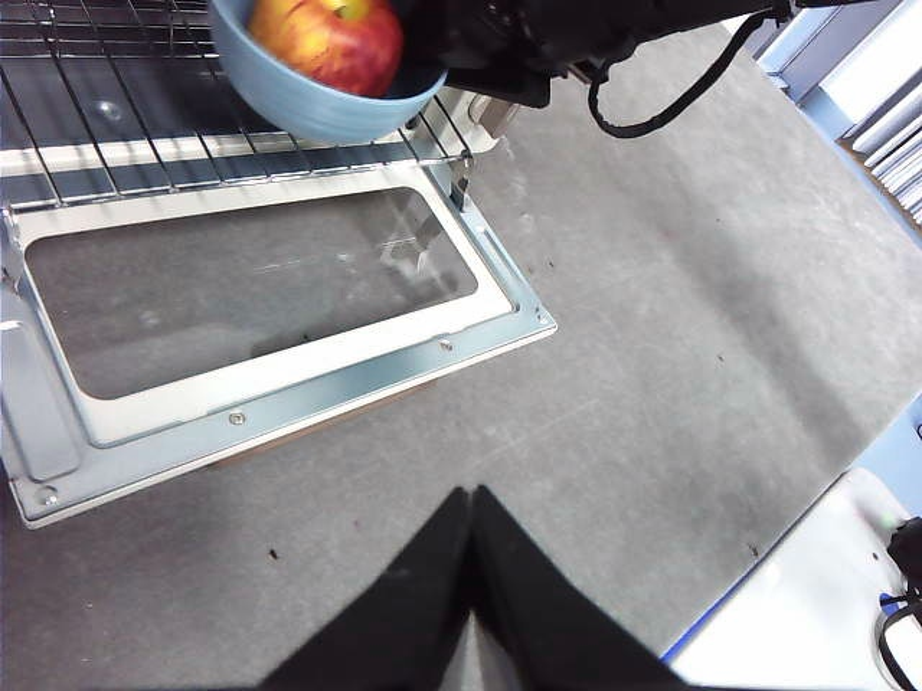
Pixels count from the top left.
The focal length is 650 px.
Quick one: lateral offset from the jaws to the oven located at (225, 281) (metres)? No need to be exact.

Approximately 0.14 metres to the left.

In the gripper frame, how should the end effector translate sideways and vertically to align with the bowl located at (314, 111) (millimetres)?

The alignment correction needed for the bowl located at (314, 111) in the gripper frame is 76 millimetres to the left and 66 millimetres up.

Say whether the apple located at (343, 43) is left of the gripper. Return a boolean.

true

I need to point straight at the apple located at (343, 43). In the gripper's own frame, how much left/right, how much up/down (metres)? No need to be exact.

Move 0.06 metres to the left and 0.10 metres up.

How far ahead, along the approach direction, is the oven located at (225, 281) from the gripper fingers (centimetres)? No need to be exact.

27 centimetres ahead.

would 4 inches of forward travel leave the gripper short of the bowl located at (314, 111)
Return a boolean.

true

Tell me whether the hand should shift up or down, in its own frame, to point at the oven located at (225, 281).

In the gripper's own frame, pointing straight at the oven located at (225, 281) requires the gripper to move down.

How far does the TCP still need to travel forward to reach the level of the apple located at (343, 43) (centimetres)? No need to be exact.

Approximately 24 centimetres.

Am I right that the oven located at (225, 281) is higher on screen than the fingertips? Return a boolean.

True.

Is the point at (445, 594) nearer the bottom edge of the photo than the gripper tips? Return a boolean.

True.

